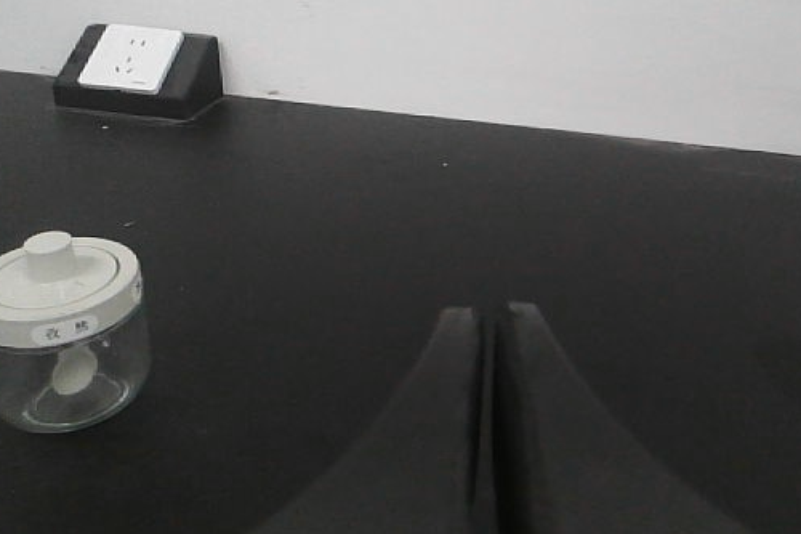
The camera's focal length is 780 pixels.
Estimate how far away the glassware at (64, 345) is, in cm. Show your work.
Physical size ~ 10.4 cm
Endpoints: (64, 233), (64, 432)
Size in the image = 432 - 233 = 199 px
Depth = focal length * physical size / size in the image = 780 * 10.4 / 199 = 40.8 cm
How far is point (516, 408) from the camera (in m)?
0.091
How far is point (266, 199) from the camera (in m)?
0.679
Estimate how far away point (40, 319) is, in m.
0.377
